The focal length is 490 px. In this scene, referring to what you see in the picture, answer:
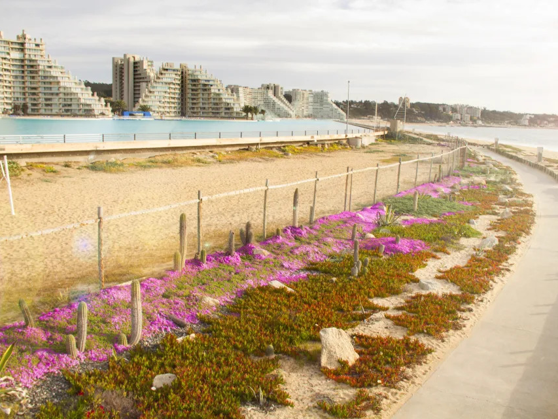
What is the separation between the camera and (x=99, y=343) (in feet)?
24.7

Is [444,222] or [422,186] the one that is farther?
[422,186]

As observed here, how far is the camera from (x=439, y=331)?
853 centimetres

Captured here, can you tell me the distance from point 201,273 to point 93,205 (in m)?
10.9

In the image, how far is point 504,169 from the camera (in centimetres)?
3887

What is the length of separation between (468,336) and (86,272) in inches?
331

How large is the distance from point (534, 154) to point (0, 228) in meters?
64.4

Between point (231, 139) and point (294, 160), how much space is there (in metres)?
6.42

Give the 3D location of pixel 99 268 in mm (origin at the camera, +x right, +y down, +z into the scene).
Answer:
(-3420, 1118, 9370)

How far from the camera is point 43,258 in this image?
489 inches

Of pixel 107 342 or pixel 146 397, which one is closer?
pixel 146 397

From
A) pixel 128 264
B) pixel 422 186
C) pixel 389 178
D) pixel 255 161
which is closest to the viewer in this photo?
pixel 128 264

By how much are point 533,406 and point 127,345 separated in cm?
587

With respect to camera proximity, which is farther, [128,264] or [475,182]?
[475,182]

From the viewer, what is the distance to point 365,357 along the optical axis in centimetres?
757

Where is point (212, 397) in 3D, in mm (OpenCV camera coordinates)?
(-852, 2405, 6238)

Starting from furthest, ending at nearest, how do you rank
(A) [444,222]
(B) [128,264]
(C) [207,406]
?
(A) [444,222], (B) [128,264], (C) [207,406]

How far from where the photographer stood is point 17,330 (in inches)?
294

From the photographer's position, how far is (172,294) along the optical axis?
9485 millimetres

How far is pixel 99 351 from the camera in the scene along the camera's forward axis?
7.32 m

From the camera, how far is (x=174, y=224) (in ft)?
55.1

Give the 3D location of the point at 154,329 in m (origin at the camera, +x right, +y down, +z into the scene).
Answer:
(-2.09, 2.01, 8.20)

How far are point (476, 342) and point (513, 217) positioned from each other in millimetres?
12448
